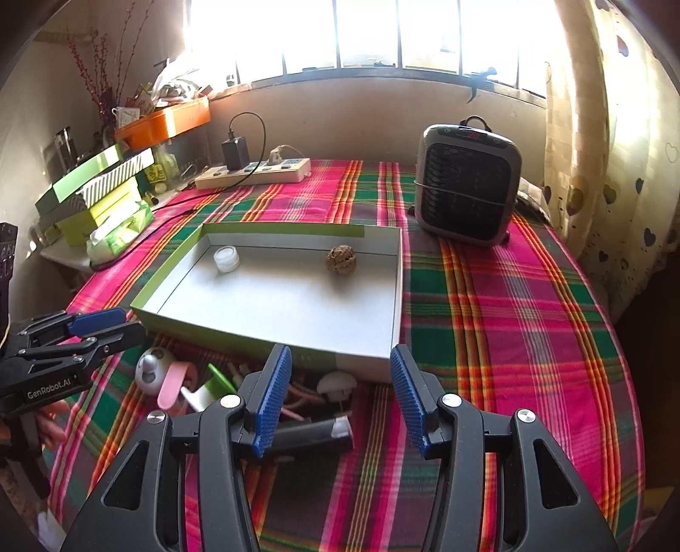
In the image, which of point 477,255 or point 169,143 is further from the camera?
point 169,143

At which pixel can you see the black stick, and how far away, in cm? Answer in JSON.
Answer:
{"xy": [310, 433], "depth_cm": 12.9}

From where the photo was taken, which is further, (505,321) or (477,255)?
(477,255)

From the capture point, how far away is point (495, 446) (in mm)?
61

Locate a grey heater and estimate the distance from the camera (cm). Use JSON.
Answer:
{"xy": [468, 187], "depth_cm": 23.6}

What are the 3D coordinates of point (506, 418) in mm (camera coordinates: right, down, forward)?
(59, 46, 68)

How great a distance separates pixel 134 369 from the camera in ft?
0.604

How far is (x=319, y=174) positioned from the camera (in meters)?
0.478

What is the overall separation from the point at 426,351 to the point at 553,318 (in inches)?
5.81

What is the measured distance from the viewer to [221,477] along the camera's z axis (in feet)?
0.149

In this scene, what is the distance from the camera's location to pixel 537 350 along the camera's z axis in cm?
17.4

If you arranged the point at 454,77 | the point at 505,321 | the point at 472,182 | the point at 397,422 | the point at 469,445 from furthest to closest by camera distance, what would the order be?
the point at 454,77 → the point at 472,182 → the point at 505,321 → the point at 397,422 → the point at 469,445

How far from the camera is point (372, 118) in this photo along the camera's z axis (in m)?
0.509

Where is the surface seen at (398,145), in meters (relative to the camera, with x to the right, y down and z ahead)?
(0.141, -0.324, 0.537)

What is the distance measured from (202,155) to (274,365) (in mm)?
730

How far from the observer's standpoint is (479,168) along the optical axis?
0.217 meters

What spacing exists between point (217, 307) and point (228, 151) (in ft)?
1.238

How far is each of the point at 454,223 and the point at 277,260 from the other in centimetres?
20.1

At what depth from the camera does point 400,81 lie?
1.419 ft
